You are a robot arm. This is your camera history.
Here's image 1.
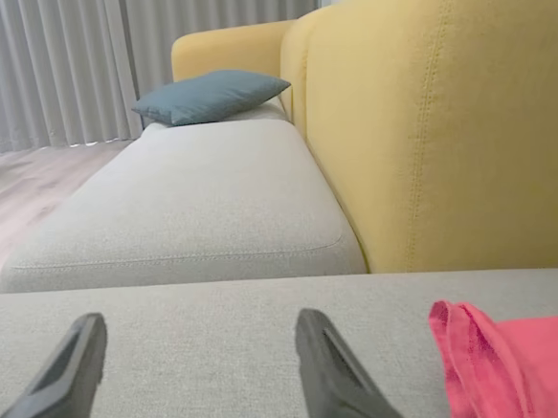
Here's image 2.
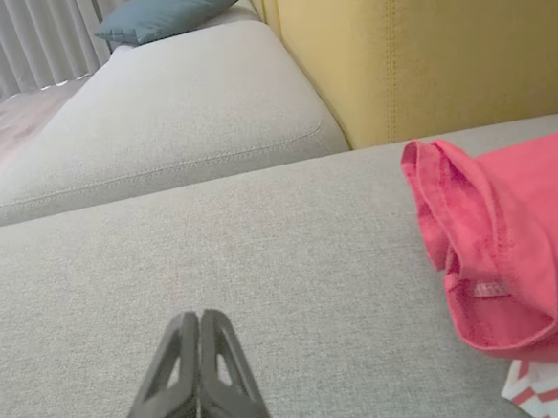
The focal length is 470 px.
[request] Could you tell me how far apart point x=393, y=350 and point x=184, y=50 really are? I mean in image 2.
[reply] 115.7 centimetres
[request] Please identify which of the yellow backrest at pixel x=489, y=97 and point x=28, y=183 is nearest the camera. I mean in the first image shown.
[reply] Going with the yellow backrest at pixel x=489, y=97.
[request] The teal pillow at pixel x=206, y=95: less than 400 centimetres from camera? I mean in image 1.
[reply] Yes.
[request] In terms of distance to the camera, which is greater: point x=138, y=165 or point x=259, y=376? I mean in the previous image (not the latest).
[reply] Point x=138, y=165 is further.
